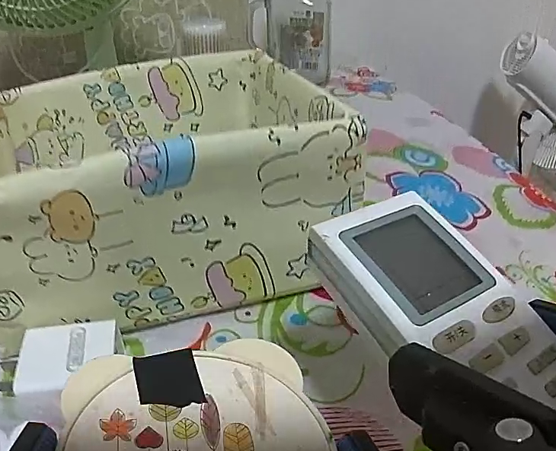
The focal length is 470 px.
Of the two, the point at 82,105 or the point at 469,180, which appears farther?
the point at 469,180

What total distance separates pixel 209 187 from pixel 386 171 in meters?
0.224

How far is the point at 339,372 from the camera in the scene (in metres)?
0.212

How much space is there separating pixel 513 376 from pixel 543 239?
25.4cm

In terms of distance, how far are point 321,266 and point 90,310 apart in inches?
4.64

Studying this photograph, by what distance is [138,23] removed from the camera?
1.919 feet

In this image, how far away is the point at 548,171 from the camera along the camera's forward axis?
0.704 metres

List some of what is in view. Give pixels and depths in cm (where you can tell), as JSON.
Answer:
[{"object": "open yellow cartoon fabric basket", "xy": [158, 218], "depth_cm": 18.9}, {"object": "white charger cube", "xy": [67, 359]}]

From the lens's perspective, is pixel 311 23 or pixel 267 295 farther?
pixel 311 23

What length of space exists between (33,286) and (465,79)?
0.825 meters

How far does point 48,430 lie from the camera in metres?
0.096

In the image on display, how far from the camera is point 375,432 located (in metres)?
0.185

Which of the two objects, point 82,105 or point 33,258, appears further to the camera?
point 82,105

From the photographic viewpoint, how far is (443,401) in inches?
3.57

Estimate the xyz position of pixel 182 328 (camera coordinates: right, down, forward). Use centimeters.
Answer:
(-4.8, 5.2, 22.9)

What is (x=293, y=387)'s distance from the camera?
0.124m

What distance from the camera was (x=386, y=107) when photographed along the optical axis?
1.687 ft

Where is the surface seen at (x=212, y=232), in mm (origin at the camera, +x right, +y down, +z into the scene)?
(-28, 3, 204)
